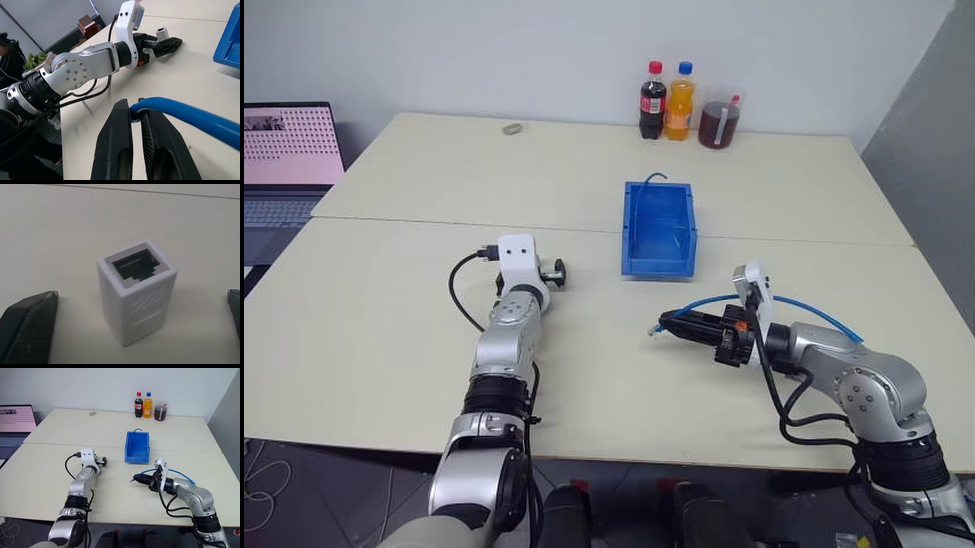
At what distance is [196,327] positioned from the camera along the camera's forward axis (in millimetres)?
105

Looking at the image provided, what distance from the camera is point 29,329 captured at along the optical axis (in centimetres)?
7.1

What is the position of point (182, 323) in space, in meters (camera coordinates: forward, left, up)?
(0.106, -0.027, -0.021)

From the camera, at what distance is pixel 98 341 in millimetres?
101

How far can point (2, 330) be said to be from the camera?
65mm

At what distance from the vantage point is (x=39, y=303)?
0.274 feet

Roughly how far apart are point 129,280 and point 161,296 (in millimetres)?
15

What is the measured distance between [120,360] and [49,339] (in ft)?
0.092

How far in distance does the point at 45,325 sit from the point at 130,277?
3.4 cm

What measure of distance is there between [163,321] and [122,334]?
0.020m

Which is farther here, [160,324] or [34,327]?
[160,324]

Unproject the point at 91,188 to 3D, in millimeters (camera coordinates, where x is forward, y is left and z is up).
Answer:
(166, 19, 57)

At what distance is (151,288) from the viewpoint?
8.2cm

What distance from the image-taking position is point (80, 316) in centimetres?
10.7

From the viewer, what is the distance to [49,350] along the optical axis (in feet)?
0.287

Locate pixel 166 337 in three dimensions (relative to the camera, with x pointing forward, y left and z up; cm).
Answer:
(10.2, -1.9, -2.7)

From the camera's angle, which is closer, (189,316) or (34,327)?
(34,327)

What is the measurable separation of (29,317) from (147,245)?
0.156ft

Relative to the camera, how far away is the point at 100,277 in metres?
0.091

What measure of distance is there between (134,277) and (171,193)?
0.104 m
